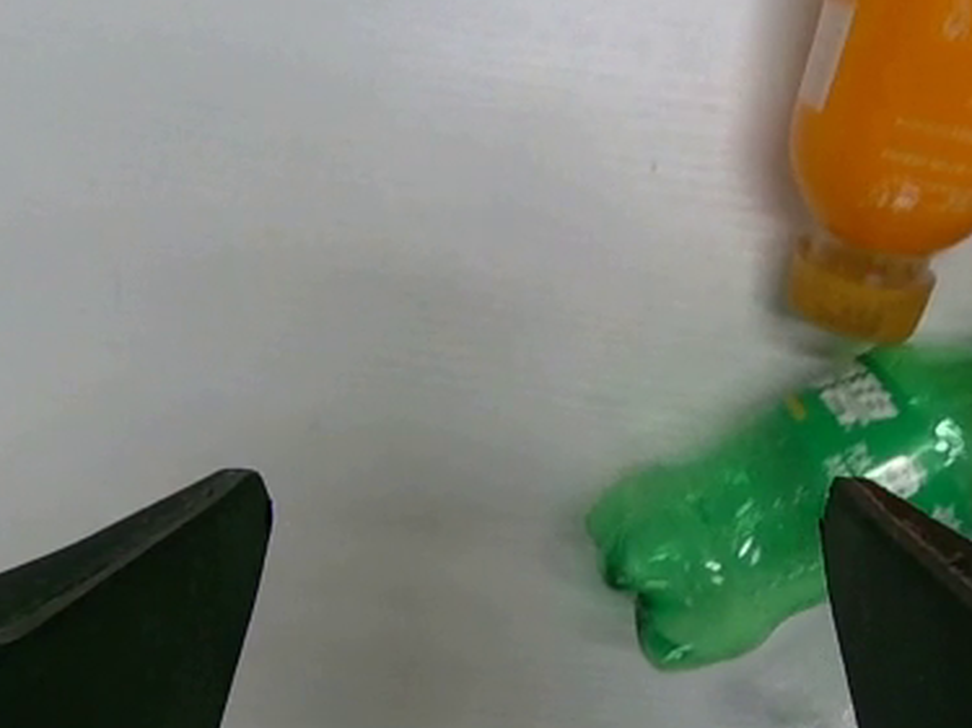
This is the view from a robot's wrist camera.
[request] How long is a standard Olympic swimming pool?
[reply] 50 metres
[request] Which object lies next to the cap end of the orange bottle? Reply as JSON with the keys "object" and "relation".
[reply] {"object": "green bottle", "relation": "next to"}
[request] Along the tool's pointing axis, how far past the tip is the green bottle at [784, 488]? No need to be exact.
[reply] 7 cm
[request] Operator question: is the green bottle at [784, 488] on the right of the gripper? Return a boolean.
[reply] true
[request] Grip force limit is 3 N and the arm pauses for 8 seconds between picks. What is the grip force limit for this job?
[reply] The grip force limit is 3 N.
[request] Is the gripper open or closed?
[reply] It is open.
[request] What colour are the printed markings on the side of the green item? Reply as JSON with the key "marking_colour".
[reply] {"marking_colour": "white"}
